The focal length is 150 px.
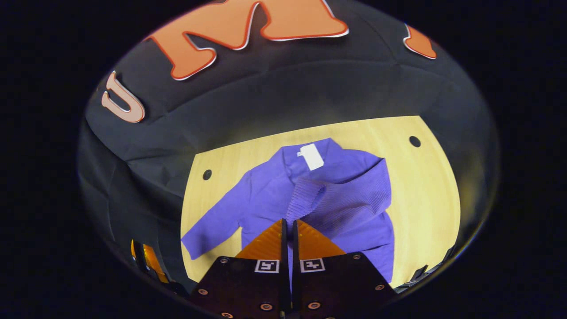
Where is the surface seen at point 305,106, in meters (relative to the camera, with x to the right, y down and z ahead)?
(0.063, -0.191, 0.391)

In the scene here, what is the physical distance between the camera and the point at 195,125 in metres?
0.397

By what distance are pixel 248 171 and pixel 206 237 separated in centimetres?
33.5

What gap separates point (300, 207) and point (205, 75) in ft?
1.112

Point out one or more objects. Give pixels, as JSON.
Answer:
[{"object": "wooden counter", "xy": [425, 195]}]

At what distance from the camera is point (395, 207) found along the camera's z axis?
29.9cm

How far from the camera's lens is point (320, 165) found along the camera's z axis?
0.445 meters

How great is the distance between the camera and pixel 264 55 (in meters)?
0.199

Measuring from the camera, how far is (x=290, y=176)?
44.9 centimetres

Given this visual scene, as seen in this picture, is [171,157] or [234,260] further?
[171,157]

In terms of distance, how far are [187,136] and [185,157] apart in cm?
26.0

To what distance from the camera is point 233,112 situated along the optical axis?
375mm

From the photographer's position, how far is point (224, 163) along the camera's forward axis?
571 mm

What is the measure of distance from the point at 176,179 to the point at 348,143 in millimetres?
914

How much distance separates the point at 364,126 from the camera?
48.0 cm

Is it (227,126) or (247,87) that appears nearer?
(247,87)

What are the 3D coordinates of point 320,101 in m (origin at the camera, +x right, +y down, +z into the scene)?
(0.102, -0.200, 0.366)

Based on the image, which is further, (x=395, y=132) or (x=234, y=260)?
(x=395, y=132)
